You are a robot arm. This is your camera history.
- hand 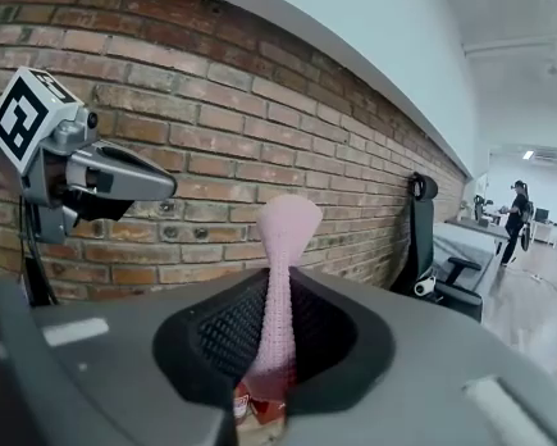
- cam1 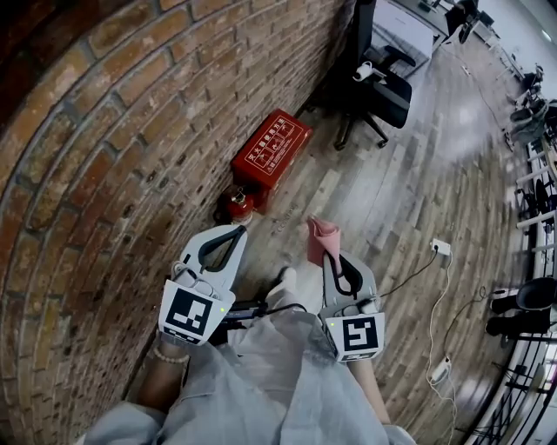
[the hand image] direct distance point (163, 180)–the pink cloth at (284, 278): 145 millimeters
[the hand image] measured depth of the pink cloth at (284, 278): 105 millimeters
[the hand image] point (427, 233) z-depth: 1057 millimeters
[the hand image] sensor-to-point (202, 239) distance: 515 millimeters
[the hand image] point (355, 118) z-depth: 670 millimeters
